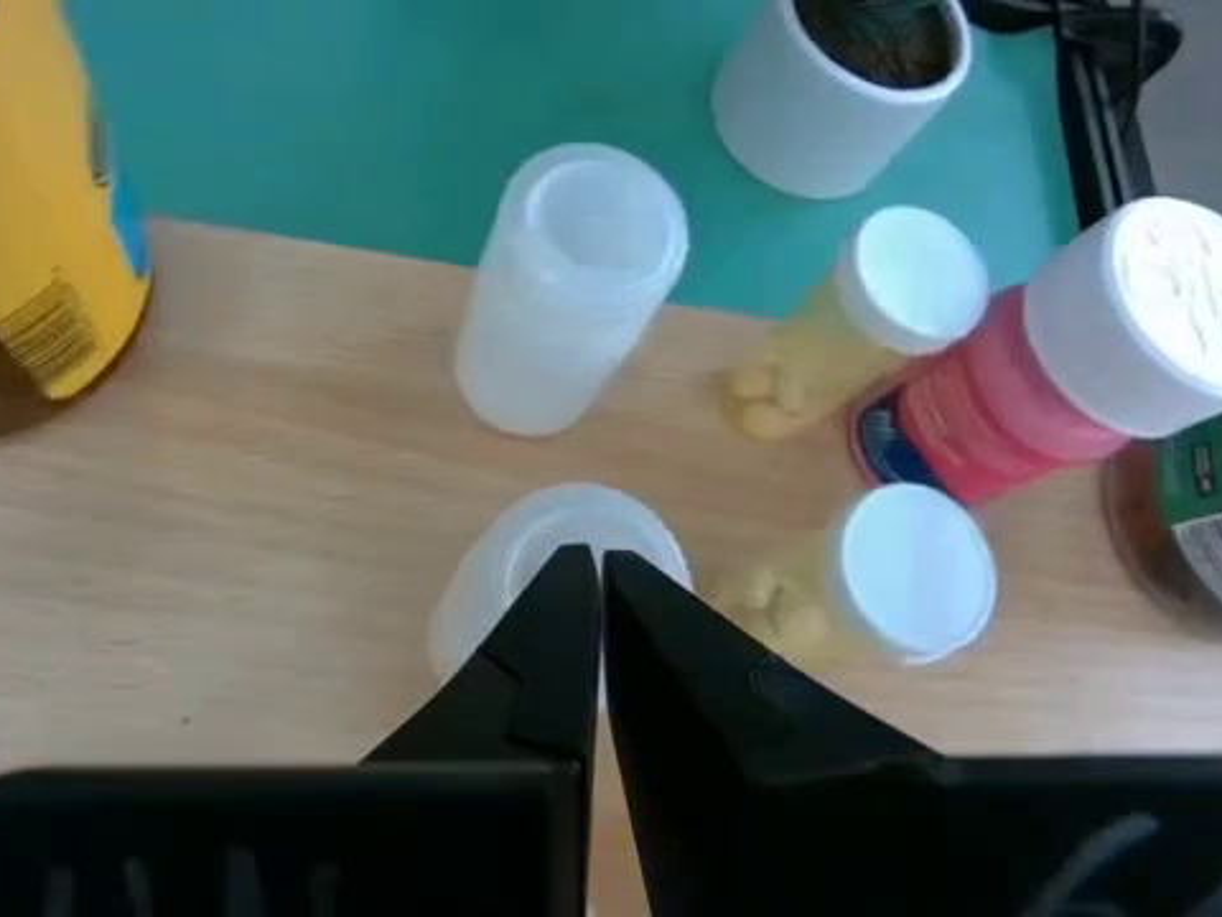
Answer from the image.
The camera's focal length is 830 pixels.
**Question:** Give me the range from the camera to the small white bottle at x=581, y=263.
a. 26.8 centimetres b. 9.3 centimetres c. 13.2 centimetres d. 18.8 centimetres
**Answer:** c.

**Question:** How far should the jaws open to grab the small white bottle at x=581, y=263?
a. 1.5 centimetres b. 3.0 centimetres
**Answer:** b.

